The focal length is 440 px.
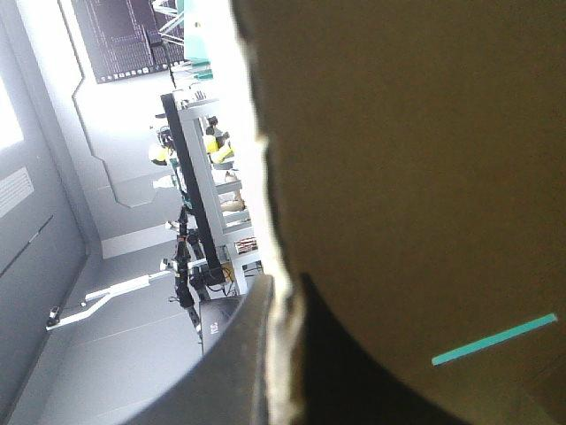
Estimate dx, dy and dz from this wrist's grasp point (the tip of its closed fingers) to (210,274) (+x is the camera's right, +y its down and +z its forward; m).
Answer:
(-0.302, 0.338, 1.799)

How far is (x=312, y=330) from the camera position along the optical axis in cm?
8.6

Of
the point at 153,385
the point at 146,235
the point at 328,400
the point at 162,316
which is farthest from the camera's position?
the point at 146,235

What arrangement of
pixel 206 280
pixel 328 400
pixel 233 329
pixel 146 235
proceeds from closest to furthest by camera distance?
pixel 328 400
pixel 233 329
pixel 206 280
pixel 146 235

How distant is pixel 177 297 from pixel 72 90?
124.83 inches

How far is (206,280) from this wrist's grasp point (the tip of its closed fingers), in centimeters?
188.4

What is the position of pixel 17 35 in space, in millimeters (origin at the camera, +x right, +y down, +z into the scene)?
(-2420, -1431, 4081)

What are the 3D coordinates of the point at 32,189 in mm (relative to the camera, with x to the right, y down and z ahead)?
(-2127, -7, 3803)

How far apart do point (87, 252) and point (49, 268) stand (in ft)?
2.482

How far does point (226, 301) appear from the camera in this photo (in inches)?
65.72

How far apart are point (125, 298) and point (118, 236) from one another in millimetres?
813

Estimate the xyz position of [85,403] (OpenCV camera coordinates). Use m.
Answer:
(-1.305, 1.431, 2.974)

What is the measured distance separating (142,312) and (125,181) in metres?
1.399

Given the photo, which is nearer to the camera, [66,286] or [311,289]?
[311,289]

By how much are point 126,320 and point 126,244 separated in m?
1.118

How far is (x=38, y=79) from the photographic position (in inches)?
165.65

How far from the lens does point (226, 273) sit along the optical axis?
200.8cm

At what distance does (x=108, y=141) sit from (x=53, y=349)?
6.573 feet

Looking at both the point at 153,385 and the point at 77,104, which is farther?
the point at 77,104

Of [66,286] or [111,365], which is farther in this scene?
[66,286]

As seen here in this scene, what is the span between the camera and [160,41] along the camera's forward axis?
3.181 meters

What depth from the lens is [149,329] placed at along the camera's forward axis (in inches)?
141.50

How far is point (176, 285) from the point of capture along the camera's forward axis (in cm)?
193.2

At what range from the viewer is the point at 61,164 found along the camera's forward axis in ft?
14.311

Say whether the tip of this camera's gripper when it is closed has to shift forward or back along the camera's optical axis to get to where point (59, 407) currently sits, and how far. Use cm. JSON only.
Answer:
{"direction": "forward", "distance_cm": 286.1}

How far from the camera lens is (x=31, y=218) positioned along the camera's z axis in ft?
12.169

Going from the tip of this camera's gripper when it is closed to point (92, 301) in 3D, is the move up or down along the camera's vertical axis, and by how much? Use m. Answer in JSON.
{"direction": "down", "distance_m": 0.505}
